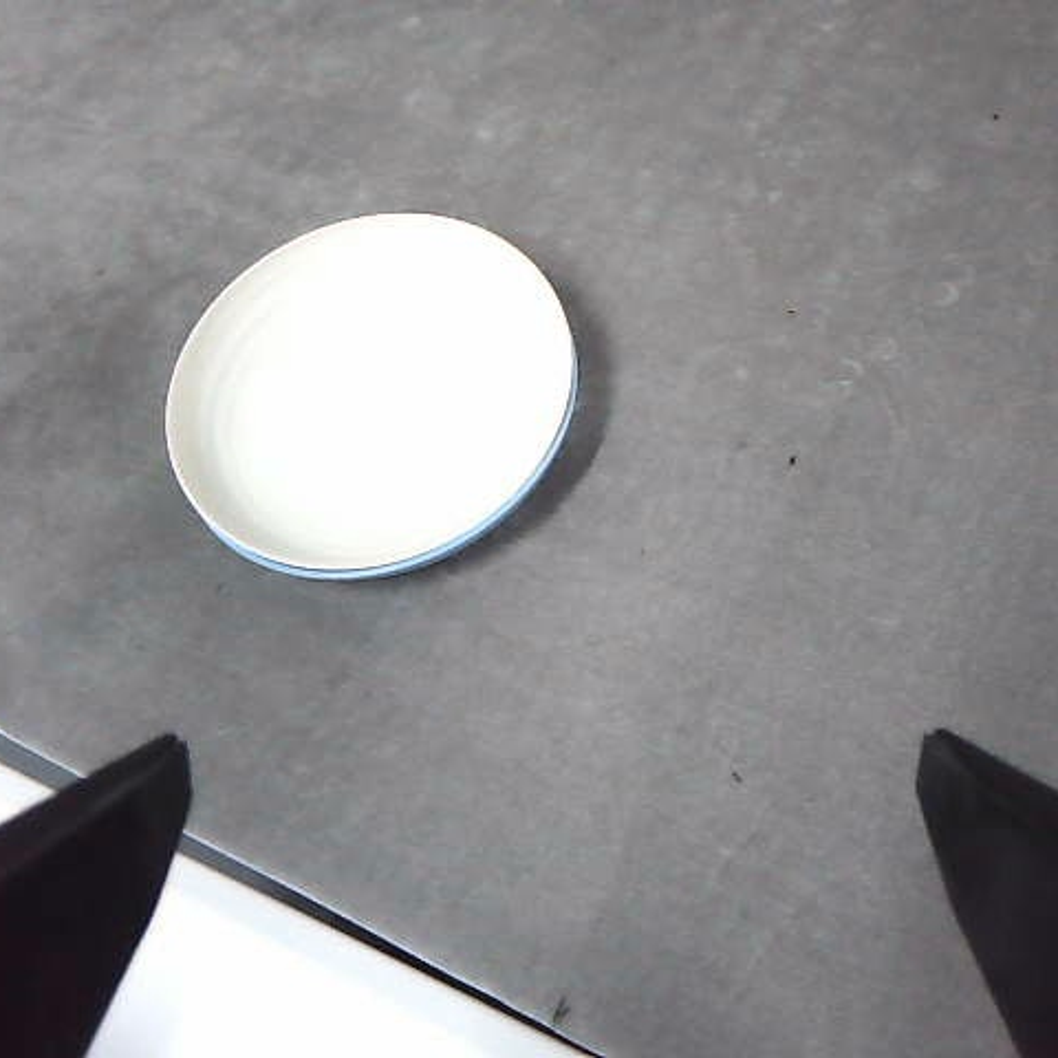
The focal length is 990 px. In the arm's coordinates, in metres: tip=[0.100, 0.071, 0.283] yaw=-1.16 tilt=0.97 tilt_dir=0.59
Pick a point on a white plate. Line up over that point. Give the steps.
White plate: at (371, 395)
Where the gripper would land: (744, 1033)
Gap right in the picture ≈ -0.156 m
Gap up in the picture ≈ 0.287 m
Picture right, in the arm's axes = (cos(yaw), sin(yaw)) = (cos(-1.16), sin(-1.16)) = (0.399, -0.917)
Picture up, in the arm's axes = (-sin(yaw), cos(yaw)) = (0.917, 0.399)
Move = gap right × picture right + gap up × picture up = -0.156 × (0.399, -0.917) + 0.287 × (0.917, 0.399) = (0.201, 0.258) m
Target = tip + move = (0.100, 0.071) + (0.201, 0.258) = (0.301, 0.329) m
Length of the move = √(0.201² + 0.258²) = 0.327 m
Lined up to begin with (within 0.02 m)? 0.327 ≥ 0.02, so no
